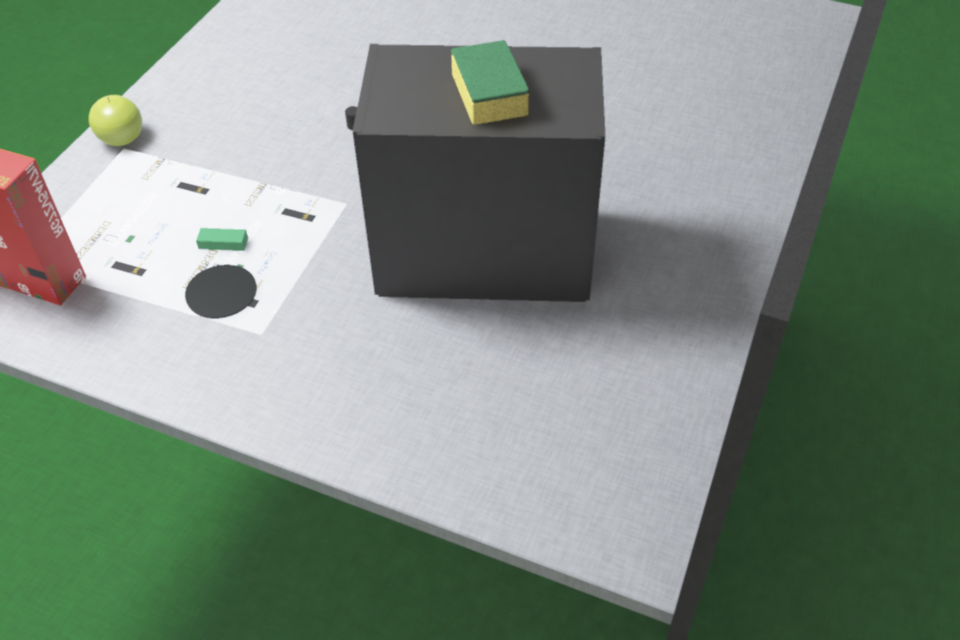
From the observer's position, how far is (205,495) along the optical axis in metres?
2.148

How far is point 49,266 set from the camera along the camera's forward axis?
1372 millimetres

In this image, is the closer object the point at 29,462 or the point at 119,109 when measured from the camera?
the point at 119,109

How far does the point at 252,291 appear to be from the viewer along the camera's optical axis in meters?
1.424

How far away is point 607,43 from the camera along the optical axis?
179.4cm

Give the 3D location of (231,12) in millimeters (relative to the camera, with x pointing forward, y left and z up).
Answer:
(1873, 446, 552)

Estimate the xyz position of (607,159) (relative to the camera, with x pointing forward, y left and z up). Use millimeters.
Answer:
(1597, -195, 246)

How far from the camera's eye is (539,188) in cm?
125.7

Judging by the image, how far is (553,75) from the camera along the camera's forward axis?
50.15 inches

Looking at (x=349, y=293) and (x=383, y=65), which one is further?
(x=349, y=293)

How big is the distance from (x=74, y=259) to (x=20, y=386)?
106.6 cm

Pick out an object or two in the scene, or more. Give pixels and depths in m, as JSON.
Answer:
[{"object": "block", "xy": [222, 239], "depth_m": 1.470}, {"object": "sponge", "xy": [490, 82], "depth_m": 1.205}]

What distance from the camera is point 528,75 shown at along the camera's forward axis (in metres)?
1.275

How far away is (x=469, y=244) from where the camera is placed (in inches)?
52.55

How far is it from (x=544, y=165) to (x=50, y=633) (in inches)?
54.29

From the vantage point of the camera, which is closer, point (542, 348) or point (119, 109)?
point (542, 348)

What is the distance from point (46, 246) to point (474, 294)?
0.561 metres

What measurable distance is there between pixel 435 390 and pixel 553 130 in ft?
1.166
